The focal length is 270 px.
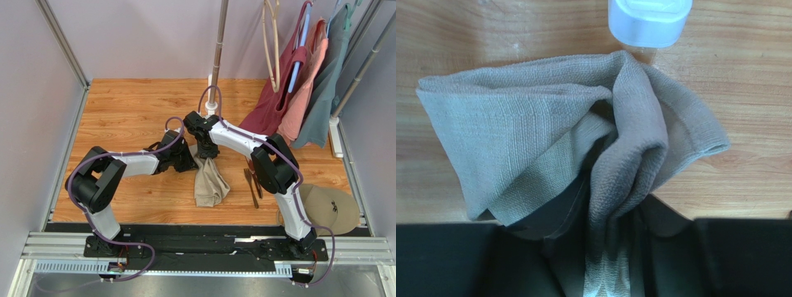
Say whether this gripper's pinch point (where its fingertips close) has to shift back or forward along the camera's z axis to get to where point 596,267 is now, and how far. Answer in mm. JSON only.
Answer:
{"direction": "back", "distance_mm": 39}

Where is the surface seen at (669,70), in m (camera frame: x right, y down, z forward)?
(0.038, -0.039, 0.131)

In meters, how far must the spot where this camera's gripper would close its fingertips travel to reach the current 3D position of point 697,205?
0.07

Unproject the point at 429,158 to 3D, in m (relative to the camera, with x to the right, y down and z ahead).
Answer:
(-0.092, 0.006, 0.153)

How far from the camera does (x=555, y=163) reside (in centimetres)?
13.4

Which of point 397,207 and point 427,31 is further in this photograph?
point 397,207

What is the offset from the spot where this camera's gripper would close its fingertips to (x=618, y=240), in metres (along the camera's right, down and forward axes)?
(0.003, 0.021, -0.041)

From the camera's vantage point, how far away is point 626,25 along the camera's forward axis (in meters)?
0.10

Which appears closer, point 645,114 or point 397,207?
point 645,114

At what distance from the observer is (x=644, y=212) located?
8.8 centimetres

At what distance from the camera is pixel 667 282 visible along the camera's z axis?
0.05 m

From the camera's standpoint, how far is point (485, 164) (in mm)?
124

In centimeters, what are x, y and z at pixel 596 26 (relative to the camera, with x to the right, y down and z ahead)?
(0.1, -5.5, 12.0)

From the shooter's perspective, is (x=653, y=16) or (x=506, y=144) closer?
(x=653, y=16)

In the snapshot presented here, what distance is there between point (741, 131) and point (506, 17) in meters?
0.14

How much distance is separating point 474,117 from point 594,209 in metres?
0.07

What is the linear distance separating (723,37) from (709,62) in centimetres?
1.3

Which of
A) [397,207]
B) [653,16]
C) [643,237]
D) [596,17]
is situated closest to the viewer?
[643,237]

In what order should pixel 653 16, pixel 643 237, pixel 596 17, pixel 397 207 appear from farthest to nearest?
pixel 397 207 → pixel 596 17 → pixel 653 16 → pixel 643 237

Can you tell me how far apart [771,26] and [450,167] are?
0.18 m

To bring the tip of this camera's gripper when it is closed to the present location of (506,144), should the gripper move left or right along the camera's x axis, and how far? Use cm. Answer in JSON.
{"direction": "left", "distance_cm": 4.5}

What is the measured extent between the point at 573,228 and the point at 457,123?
2.93 inches

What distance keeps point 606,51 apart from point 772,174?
0.433ft

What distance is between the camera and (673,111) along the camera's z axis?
0.388 ft

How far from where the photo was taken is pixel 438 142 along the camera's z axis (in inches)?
5.84

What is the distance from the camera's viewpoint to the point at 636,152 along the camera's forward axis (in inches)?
3.89

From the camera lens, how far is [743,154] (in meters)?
0.16
